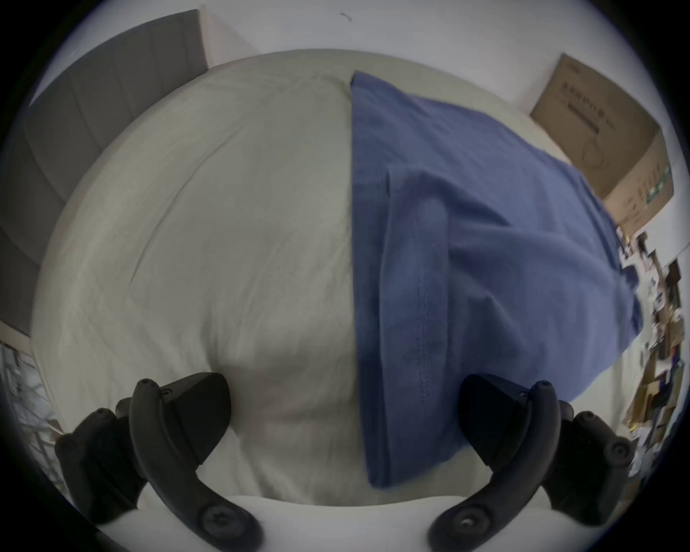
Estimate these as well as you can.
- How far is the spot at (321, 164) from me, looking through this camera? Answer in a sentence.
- In this image, the depth of the spot at (321, 164) is roughly 0.12 meters.
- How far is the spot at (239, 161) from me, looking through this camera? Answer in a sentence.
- In this image, the depth of the spot at (239, 161) is roughly 0.12 meters.
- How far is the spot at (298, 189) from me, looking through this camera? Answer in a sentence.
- In this image, the depth of the spot at (298, 189) is roughly 0.11 meters.
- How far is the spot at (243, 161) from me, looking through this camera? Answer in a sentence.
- In this image, the depth of the spot at (243, 161) is roughly 0.12 meters.
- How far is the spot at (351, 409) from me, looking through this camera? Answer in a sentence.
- In this image, the depth of the spot at (351, 409) is roughly 0.07 meters.
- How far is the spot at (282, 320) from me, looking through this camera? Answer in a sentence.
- In this image, the depth of the spot at (282, 320) is roughly 0.08 meters.
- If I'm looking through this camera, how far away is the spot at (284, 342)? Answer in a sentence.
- The spot at (284, 342) lies at roughly 0.08 meters from the camera.
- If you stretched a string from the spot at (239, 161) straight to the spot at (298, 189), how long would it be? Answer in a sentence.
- The Euclidean distance from the spot at (239, 161) to the spot at (298, 189) measures 0.06 meters.
